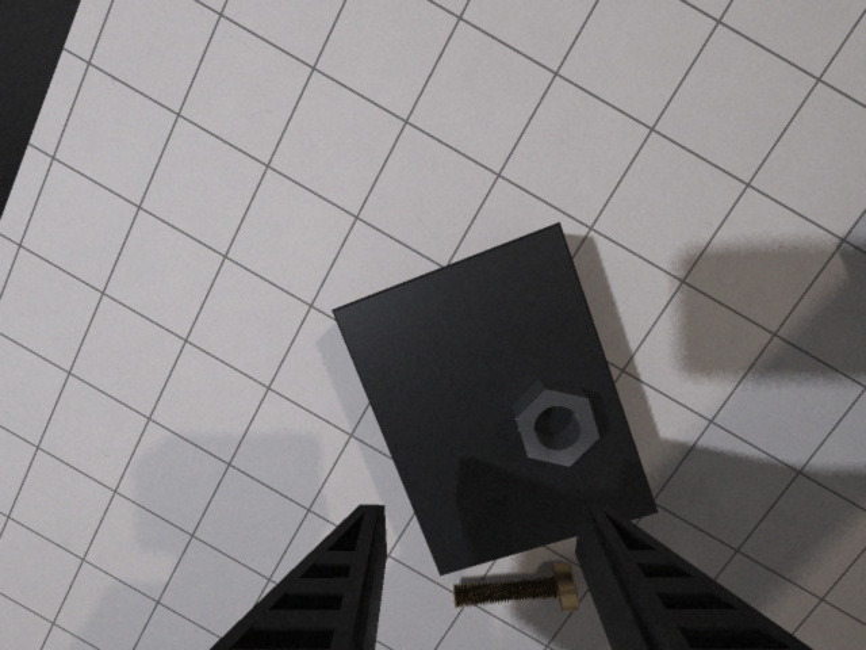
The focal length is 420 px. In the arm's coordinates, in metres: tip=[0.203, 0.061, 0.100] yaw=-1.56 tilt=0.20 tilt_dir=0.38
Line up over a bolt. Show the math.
Bolt: pixel (522, 589)
Spot straight below the gripper: (477, 456)
Gap right in the image ≈ 0.017 m
Gap up in the image ≈ -0.061 m
Image right, in the arm's axes = (cos(yaw), sin(yaw)) = (cos(-1.56), sin(-1.56)) = (0.011, -1.000)
Image up, in the arm's axes = (-sin(yaw), cos(yaw)) = (1.000, 0.011)
Move = gap right · image right + gap up · image up = 0.017 · (0.011, -1.000) + (-0.061) · (1.000, 0.011) = (-0.061, -0.018) m
Target = tip + move = (0.203, 0.061) + (-0.061, -0.018) = (0.142, 0.043) m
Length of the move = √((-0.061)² + (-0.018)²) = 0.064 m
Lined up to begin with (within 0.02 m)? 0.064 ≥ 0.02, so no
